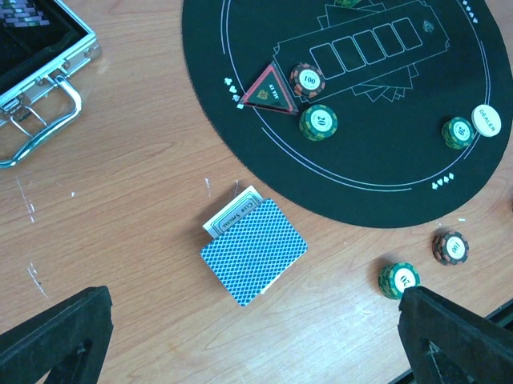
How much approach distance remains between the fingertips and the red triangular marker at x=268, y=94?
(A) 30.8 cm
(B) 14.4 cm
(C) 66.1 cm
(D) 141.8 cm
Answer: (A) 30.8 cm
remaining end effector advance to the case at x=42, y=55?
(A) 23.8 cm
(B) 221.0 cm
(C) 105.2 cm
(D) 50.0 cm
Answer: (A) 23.8 cm
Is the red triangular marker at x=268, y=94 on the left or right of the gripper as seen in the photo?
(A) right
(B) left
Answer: (A) right
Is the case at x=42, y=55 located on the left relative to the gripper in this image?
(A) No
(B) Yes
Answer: (B) Yes
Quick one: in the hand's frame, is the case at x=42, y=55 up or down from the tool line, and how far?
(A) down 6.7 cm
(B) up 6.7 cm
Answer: (B) up 6.7 cm
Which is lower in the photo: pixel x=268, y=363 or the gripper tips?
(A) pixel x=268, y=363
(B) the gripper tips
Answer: (A) pixel x=268, y=363
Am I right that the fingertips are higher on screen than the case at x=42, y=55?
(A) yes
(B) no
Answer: (B) no
